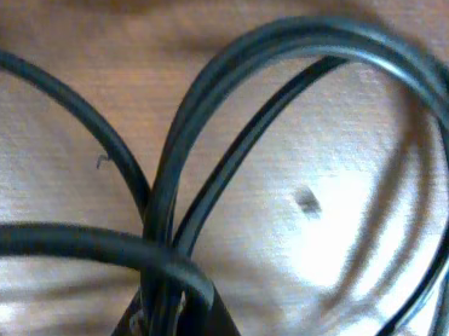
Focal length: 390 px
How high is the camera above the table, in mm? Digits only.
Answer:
86
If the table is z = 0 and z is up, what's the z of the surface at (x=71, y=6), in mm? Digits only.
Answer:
0
